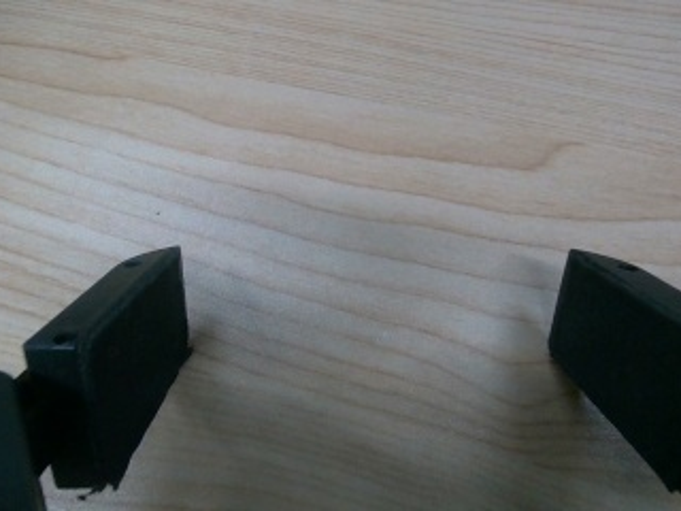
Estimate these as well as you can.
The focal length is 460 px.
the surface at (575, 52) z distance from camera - 15 cm
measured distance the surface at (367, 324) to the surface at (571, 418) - 5 cm
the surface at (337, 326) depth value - 10 cm
